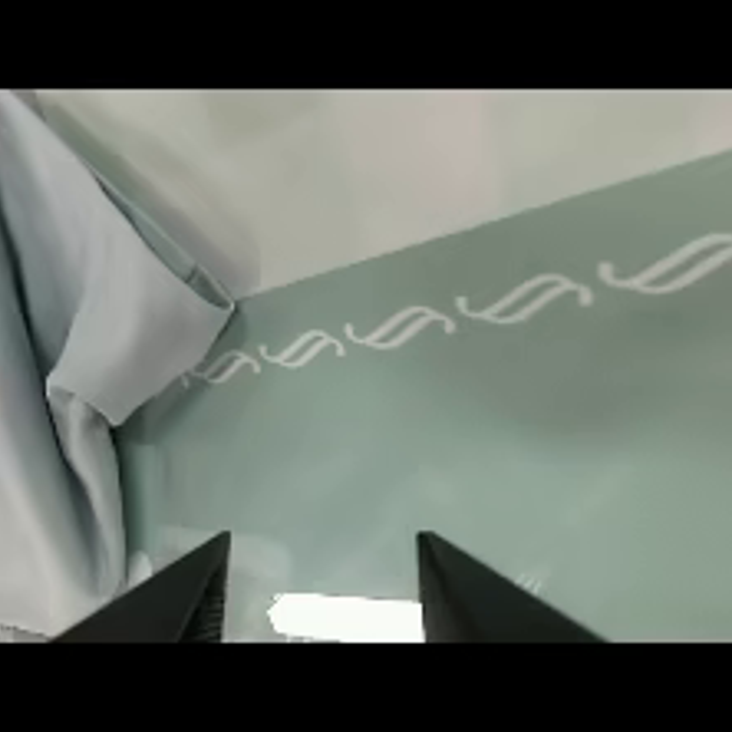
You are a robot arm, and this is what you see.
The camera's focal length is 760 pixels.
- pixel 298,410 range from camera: 24.0 centimetres
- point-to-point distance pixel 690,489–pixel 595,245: 5.9 centimetres
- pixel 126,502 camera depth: 31.6 centimetres
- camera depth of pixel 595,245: 17.2 centimetres
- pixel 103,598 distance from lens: 31.6 centimetres
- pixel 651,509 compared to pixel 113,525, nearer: pixel 651,509
